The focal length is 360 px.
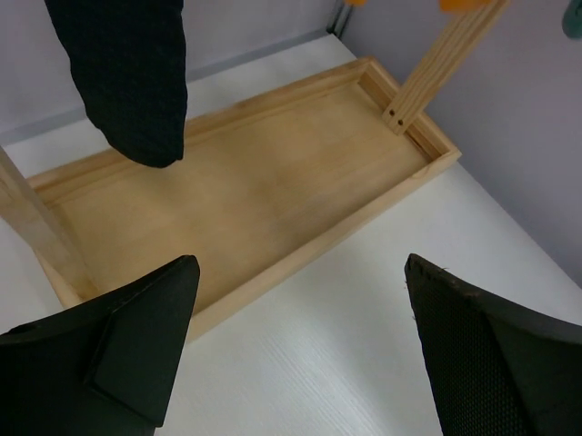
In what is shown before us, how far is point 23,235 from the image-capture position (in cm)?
21.8

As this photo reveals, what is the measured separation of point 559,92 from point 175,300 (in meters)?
0.611

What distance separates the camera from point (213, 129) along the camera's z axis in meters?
0.486

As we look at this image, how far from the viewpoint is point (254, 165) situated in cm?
50.8

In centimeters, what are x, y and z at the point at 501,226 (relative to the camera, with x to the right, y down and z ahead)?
(34.6, 1.3, 59.2)

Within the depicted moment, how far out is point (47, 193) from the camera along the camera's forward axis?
1.266 feet

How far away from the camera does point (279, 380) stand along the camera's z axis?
1.299ft

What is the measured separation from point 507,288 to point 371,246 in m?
0.229

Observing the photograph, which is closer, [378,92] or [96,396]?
[96,396]

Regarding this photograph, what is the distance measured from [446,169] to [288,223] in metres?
0.319

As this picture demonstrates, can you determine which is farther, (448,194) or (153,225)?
(448,194)

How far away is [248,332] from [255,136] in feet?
0.924

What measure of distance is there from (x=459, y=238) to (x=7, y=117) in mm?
649

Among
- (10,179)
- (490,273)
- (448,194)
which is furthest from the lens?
(448,194)

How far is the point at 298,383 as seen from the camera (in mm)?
400

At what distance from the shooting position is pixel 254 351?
0.403 metres

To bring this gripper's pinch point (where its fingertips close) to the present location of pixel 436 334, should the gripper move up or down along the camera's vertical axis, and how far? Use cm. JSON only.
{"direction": "down", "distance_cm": 1.8}

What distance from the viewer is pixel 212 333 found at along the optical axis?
399mm

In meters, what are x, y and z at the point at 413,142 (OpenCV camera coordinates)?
(0.203, -0.132, 0.612)

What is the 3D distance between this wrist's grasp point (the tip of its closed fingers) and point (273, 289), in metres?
0.300

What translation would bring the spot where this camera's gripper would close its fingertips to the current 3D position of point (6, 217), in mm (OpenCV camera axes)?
(-162, -20, 47)

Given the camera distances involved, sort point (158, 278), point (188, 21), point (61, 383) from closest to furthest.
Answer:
point (61, 383) → point (158, 278) → point (188, 21)

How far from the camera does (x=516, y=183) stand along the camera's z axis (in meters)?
0.619

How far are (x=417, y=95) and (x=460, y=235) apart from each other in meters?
0.229

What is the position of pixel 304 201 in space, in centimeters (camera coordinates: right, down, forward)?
(1.2, -2.5, 50.5)

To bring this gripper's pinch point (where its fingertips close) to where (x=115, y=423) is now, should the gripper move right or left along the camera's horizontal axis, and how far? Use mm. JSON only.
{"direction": "left", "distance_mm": 46}

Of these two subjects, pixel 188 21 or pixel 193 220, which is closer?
pixel 193 220
